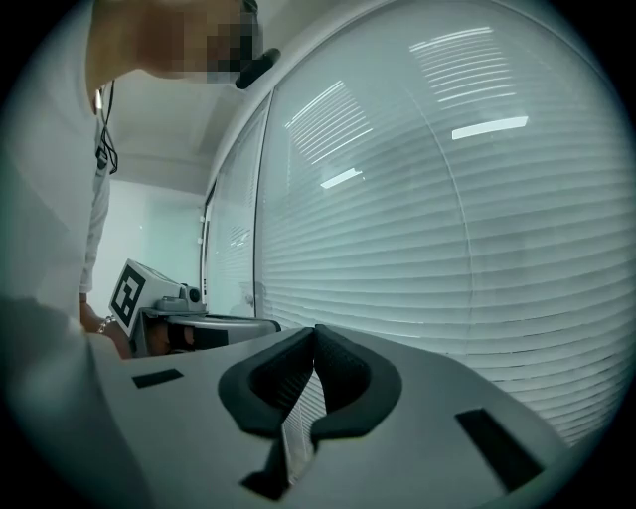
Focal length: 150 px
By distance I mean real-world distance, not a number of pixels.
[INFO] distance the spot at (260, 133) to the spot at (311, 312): 0.882 m.
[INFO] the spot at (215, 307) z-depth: 0.968 m.
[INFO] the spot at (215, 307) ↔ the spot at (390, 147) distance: 1.322 m.
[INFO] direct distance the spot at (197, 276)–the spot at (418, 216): 2.475 m.
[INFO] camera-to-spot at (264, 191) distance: 0.516 m.
